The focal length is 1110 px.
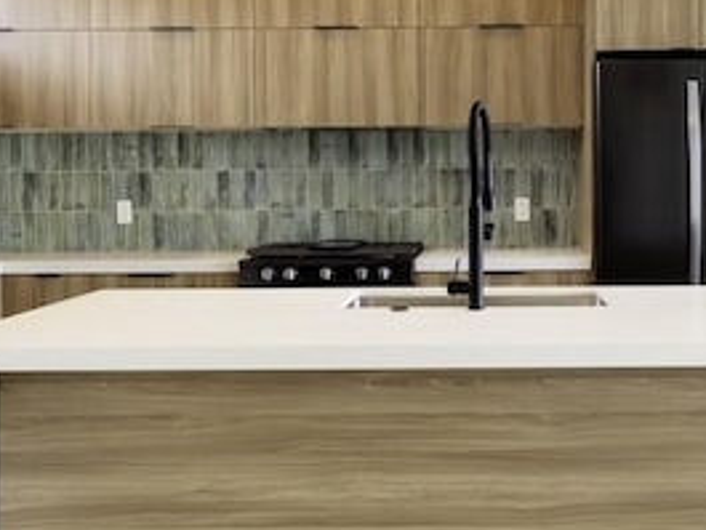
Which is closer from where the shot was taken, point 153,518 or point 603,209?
point 153,518

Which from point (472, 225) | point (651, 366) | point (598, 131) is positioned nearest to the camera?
point (651, 366)

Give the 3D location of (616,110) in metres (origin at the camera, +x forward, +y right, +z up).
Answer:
(4.43, 1.08, 0.63)

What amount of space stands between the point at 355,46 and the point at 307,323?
8.65ft

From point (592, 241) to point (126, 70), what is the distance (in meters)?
2.18

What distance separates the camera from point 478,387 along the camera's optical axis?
2448 mm

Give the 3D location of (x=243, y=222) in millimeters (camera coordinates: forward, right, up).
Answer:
(5397, -514, 206)

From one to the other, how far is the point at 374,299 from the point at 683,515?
41.6 inches

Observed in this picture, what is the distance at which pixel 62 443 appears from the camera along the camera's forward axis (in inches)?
100

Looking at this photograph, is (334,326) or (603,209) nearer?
(334,326)

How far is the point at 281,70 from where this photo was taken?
4.92 m

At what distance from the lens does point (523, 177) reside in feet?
17.1

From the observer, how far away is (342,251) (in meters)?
4.77

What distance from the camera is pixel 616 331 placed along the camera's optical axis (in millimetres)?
2264

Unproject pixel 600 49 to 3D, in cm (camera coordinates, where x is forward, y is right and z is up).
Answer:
(446, 102, 89)

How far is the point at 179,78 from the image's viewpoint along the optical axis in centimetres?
498

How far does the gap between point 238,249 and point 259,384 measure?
297cm

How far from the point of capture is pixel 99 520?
254 cm

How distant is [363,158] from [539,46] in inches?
40.5

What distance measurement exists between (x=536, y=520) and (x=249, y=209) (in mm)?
3184

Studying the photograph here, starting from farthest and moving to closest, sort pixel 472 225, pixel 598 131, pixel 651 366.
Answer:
pixel 598 131 > pixel 472 225 > pixel 651 366

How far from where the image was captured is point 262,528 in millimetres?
2516
